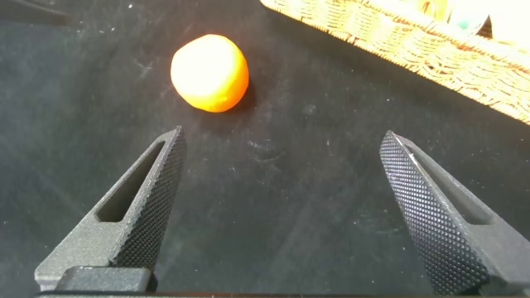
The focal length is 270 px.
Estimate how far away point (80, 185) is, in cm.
30.0
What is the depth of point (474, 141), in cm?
24.3
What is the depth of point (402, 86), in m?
0.264
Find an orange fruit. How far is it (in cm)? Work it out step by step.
Pixel: (209, 63)
Endpoints: (194, 41), (228, 109)
Apparent size = sqrt((228 - 194)^2 + (109 - 41)^2) = 76 px
Real size: about 7.2 cm
Depth = focal length * real size / apparent size = 270 * 7.2 / 76 = 25.6 cm
